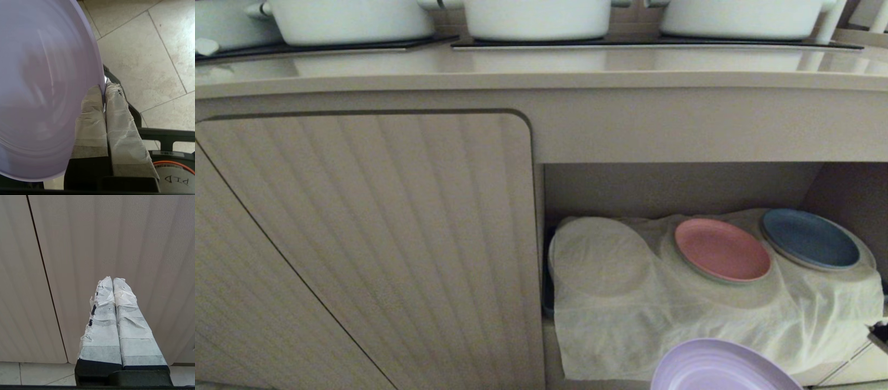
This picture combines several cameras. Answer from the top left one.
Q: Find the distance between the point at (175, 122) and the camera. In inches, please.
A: 26.9
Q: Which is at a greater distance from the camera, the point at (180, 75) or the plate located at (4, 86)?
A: point at (180, 75)
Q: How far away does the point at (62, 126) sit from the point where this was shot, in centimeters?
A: 17.7
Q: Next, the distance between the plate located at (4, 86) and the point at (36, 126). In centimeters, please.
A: 5.7
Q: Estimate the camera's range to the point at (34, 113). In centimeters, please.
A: 18.7
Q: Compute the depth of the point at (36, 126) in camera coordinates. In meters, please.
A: 0.188
